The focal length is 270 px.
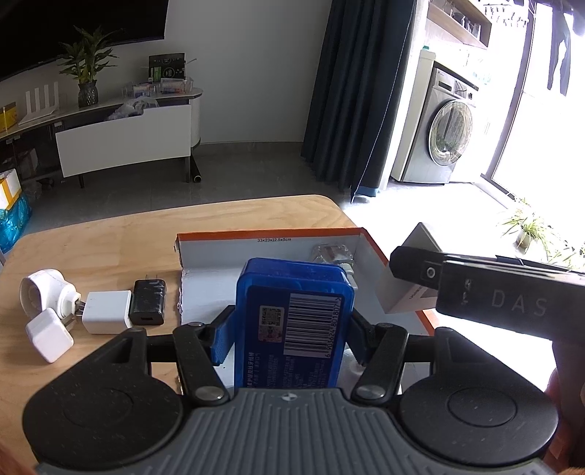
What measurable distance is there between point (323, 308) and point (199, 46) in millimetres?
1492

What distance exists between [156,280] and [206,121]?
4.531 ft

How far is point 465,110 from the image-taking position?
138.9 cm

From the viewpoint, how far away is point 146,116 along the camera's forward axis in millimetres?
846

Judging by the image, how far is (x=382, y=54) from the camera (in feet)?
2.92

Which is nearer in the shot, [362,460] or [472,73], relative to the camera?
[362,460]

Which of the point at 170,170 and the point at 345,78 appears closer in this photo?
the point at 345,78

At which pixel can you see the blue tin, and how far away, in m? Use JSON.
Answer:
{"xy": [293, 321], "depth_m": 0.121}

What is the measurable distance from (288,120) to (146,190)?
925 mm

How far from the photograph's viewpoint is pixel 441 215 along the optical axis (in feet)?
4.62

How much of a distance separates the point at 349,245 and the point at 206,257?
173mm

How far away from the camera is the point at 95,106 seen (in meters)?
0.82

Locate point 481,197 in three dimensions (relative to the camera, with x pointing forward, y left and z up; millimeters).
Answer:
(1830, -1569, 433)

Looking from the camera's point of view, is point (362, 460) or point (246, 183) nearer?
point (362, 460)

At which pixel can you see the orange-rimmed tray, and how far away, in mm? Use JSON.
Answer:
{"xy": [271, 233], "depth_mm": 302}

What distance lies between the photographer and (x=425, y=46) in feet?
4.99

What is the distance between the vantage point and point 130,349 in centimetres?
7.5

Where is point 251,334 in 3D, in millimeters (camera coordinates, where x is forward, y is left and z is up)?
(122, 19, -39)

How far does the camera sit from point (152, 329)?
0.23 metres
